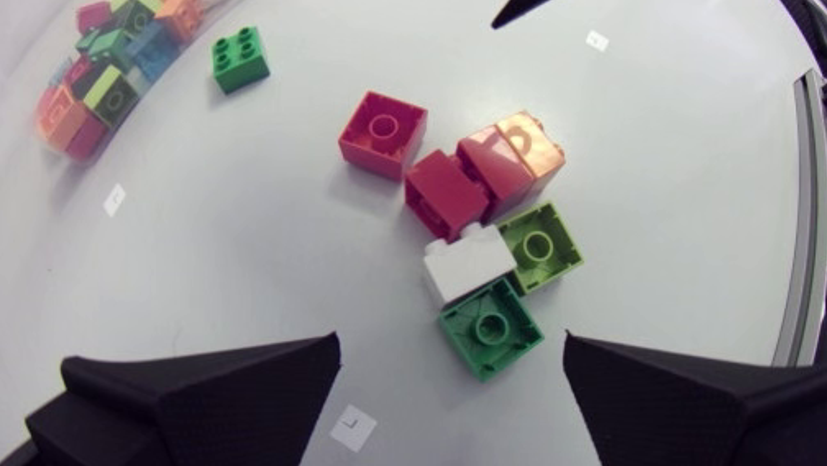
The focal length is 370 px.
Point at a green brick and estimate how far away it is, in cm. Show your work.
Location: (537, 237)
Edge pixels: (520, 216), (552, 279)
Apparent size = √((552 − 520)² + (279 − 216)²) = 71 px
True size ≈ 3.2 cm
Depth = focal length × true size / apparent size = 370 × 3.2 / 71 = 16.7 cm
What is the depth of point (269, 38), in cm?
19.7
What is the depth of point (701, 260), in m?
0.187
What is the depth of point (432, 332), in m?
0.163
